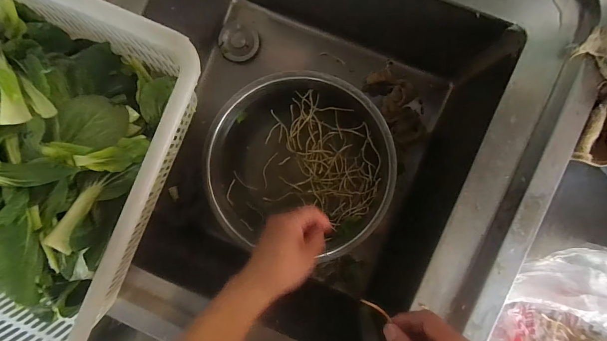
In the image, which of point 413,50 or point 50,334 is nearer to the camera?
point 50,334

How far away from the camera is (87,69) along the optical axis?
37.7 cm

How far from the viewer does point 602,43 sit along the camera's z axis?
0.386 meters

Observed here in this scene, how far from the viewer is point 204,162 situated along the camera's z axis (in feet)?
1.859

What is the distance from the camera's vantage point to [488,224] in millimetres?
413

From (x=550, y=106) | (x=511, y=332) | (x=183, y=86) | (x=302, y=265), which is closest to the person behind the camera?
(x=183, y=86)

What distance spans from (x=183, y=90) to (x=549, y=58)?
0.452 metres

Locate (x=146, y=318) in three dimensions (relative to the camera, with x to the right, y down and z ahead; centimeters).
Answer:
(-22.0, 20.7, 44.7)

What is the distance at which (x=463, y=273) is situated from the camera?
1.353ft

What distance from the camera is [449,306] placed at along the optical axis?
40.9cm

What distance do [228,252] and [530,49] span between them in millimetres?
559

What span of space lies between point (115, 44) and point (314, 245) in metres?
0.349

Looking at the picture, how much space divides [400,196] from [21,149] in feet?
1.933

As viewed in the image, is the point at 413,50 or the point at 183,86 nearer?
the point at 183,86

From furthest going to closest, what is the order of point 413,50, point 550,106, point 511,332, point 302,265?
point 413,50
point 511,332
point 550,106
point 302,265

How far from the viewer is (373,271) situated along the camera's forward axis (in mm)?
661

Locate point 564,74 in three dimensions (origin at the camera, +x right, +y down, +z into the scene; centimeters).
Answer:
(33.2, -12.2, 40.7)

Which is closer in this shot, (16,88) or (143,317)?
(16,88)

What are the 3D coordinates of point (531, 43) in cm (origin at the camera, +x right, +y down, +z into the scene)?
(29.4, -16.4, 41.3)

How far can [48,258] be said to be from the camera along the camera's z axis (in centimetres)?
34.3

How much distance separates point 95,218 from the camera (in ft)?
1.139

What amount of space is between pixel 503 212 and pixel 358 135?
26.7cm
